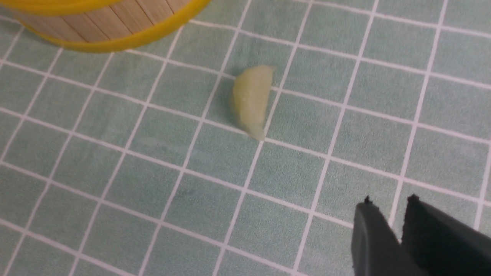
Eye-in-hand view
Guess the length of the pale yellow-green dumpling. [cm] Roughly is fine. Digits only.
5
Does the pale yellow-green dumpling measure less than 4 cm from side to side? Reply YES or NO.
YES
